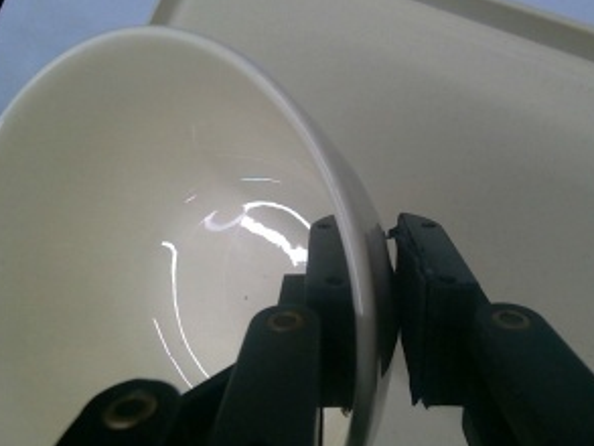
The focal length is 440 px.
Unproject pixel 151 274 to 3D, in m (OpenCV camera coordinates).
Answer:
(-0.058, 0.021, 0.183)

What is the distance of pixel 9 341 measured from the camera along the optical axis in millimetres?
157

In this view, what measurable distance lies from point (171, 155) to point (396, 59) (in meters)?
0.12

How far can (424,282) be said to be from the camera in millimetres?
74

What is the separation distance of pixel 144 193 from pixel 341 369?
0.12 metres

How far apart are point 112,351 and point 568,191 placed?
0.20m

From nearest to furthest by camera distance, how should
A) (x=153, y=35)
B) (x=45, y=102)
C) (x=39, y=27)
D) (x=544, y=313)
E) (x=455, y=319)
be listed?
(x=455, y=319)
(x=153, y=35)
(x=45, y=102)
(x=544, y=313)
(x=39, y=27)

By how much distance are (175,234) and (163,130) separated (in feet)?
0.15

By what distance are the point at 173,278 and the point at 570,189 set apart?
16.7 centimetres

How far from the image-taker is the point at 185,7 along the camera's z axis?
28.5 centimetres

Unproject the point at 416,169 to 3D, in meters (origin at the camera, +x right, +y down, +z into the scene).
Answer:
(0.057, -0.025, 0.205)

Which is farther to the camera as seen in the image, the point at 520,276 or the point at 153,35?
the point at 520,276

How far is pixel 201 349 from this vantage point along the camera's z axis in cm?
17.9

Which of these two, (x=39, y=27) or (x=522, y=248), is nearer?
(x=522, y=248)

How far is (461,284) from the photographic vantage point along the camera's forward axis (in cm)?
7.2

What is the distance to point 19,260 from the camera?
6.39 inches

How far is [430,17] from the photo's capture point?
0.21 m

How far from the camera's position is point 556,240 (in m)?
0.17

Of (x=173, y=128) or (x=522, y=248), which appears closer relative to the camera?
(x=173, y=128)

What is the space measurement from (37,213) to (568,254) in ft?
0.66

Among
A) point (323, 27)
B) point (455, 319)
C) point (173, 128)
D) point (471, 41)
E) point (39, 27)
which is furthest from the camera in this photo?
point (39, 27)

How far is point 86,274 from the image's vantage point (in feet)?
0.58

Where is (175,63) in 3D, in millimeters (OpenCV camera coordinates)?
(-30, -39, 111)
